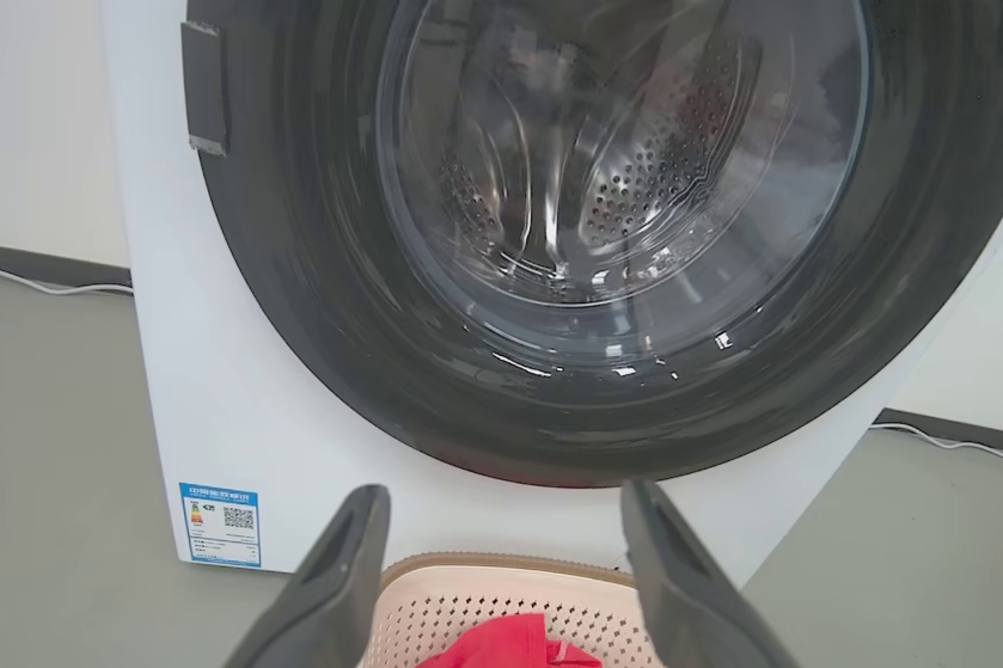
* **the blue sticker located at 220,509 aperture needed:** 69 millimetres
